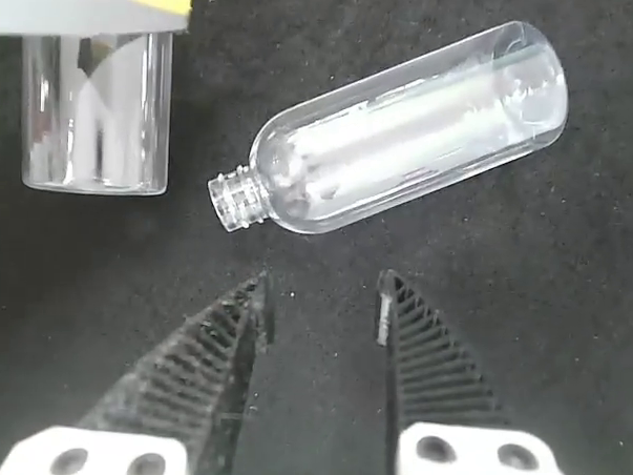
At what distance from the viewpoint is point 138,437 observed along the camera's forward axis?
0.078 m

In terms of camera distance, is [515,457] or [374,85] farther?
[374,85]

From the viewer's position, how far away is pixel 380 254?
18.2 centimetres

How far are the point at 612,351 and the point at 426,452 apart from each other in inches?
6.21

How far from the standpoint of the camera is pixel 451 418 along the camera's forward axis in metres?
0.084

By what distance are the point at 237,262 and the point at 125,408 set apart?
0.095m

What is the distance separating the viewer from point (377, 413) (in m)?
0.191

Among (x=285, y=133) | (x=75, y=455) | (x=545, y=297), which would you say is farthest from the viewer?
(x=545, y=297)

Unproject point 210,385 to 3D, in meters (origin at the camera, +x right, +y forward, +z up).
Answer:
(-0.021, 0.092, -0.029)

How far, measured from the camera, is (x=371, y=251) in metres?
0.181

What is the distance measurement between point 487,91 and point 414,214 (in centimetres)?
5.5

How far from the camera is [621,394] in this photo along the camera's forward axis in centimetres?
19.9

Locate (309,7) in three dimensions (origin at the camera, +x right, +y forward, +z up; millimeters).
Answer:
(-3, 168, 81)

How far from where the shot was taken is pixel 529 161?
0.597ft

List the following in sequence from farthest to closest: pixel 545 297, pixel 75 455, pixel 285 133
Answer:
pixel 545 297 → pixel 285 133 → pixel 75 455

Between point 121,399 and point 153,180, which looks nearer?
point 121,399

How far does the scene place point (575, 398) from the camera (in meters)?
0.197

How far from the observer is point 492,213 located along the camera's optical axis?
183 mm

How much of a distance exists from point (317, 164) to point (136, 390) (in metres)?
0.080

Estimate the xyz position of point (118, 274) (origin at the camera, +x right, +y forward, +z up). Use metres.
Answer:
(-0.073, 0.175, -0.014)

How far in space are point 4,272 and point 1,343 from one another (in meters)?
0.026

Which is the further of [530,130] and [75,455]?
[530,130]

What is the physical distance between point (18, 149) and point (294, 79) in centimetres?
9.9
